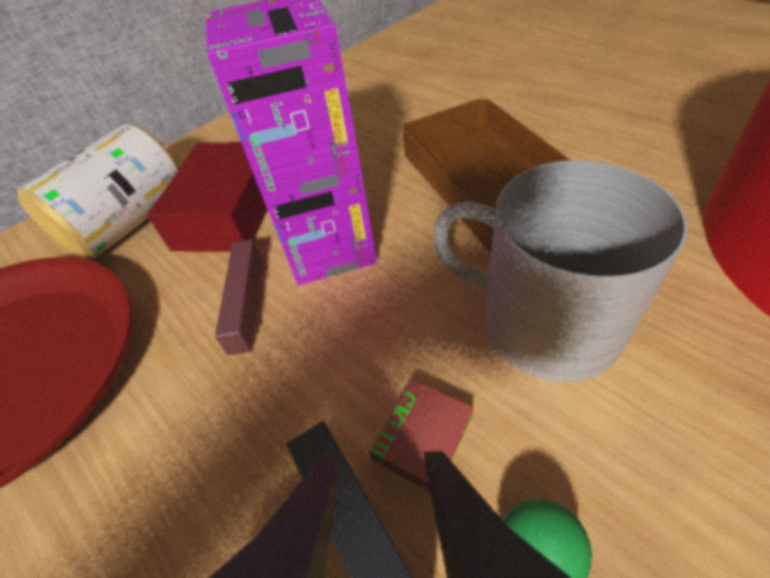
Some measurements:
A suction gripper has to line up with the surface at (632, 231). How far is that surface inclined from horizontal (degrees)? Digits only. 90
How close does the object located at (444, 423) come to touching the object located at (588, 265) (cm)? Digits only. 4
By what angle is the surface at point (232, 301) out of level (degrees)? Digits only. 0
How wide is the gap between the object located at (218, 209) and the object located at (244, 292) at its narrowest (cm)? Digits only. 1
